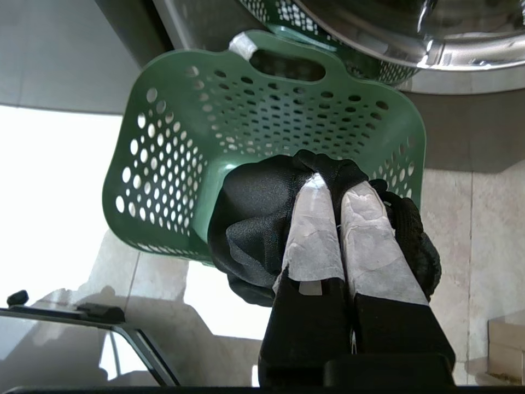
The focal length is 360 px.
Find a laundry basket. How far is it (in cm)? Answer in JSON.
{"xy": [217, 115], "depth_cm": 60.2}
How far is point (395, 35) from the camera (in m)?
0.401
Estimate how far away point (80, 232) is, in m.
0.699
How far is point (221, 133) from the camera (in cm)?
65.3
